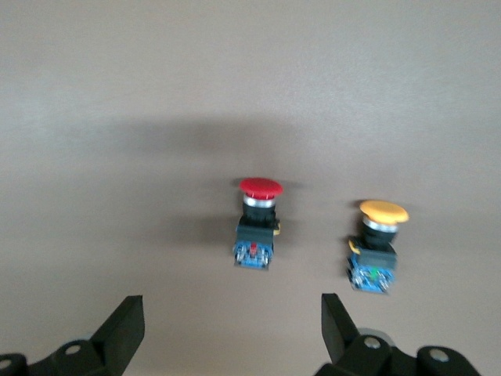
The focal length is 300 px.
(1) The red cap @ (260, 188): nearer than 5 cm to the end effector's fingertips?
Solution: No.
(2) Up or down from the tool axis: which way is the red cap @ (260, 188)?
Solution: Up.
